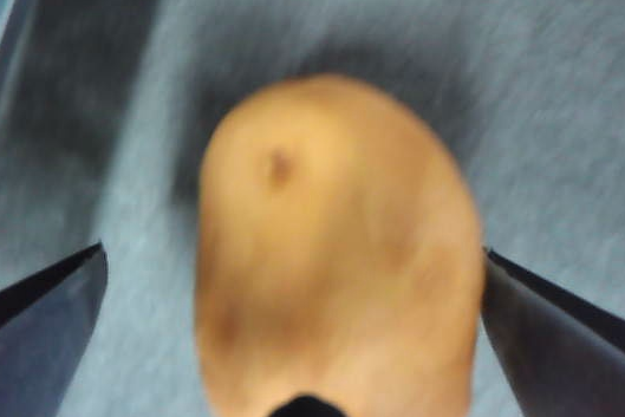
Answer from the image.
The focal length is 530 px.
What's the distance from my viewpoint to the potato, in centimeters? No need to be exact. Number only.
10
